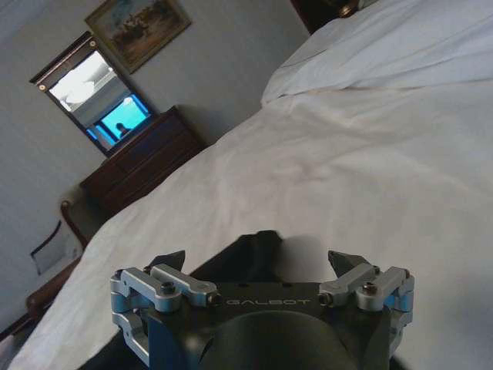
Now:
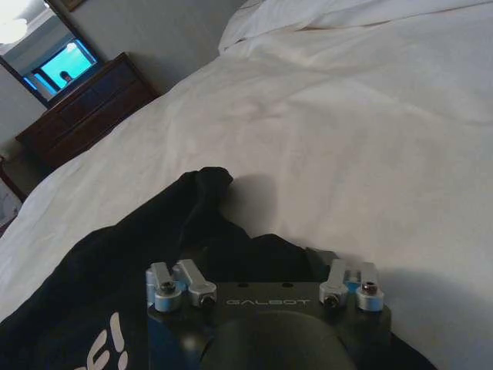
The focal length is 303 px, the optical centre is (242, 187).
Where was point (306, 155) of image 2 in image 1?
[350, 219]
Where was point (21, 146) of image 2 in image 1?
[83, 191]
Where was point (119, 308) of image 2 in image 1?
hidden
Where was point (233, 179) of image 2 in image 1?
[283, 240]
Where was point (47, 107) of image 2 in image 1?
[106, 156]
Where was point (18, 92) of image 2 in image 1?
[84, 143]
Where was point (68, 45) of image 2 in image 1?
[125, 99]
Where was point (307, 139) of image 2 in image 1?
[351, 203]
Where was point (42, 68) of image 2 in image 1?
[103, 120]
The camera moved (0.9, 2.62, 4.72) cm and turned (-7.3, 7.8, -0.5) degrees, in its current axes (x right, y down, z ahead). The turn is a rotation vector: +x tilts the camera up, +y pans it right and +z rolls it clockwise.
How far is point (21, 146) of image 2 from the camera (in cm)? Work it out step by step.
Match in image 1: (83, 191)
Lens distortion: small
With the camera's turn undone = (83, 191) rotated by (7.3, -7.8, 0.5) degrees = (25, 149)
Disparity in x = 25 - 21 = 4 px, too small to triangulate
Depth by eye: about 251.7 cm
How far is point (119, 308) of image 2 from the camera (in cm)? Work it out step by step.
Match in image 1: hidden, so can't triangulate
Depth by eye: about 27.8 cm
